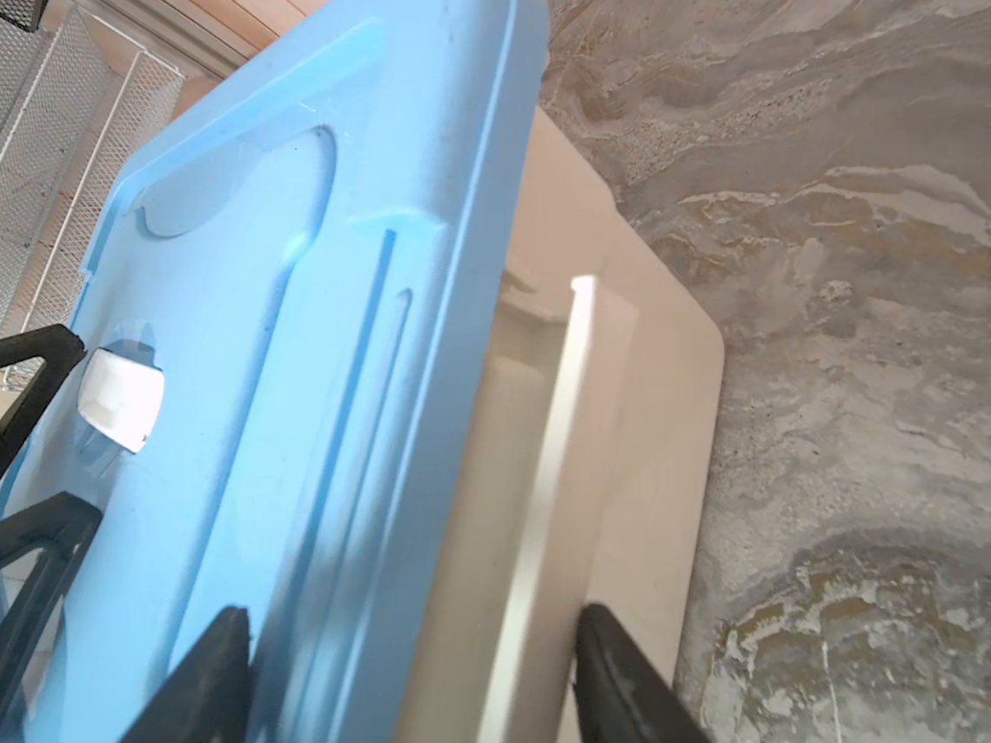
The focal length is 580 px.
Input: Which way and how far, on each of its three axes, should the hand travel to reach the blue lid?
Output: I'd say 2.4 cm left, 3.8 cm up and 7.1 cm forward.
